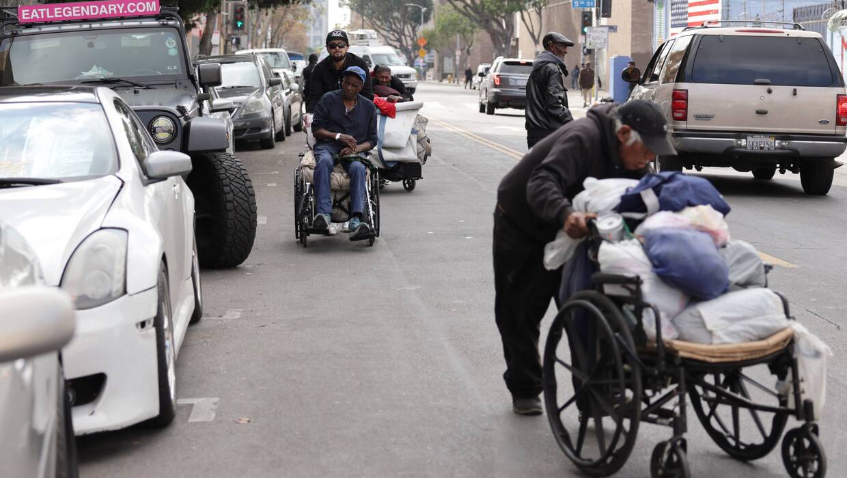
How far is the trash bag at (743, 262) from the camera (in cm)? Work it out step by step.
Opposite edges: (734, 239), (734, 290)
Physical size ≈ 18.6 cm
Size in the image = 290 − 239 = 51 px
Focal length ≈ 1250 px
Distance from the camera = focal length × physical size ÷ size in the image = 1250 × 18.6 ÷ 51 = 455.9 cm
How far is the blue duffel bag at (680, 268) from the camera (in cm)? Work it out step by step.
Opposite edges: (650, 264), (726, 264)
Physical size ≈ 26.4 cm
Size in the image = 726 − 650 = 76 px
Distance from the camera = focal length × physical size ÷ size in the image = 1250 × 26.4 ÷ 76 = 434.2 cm
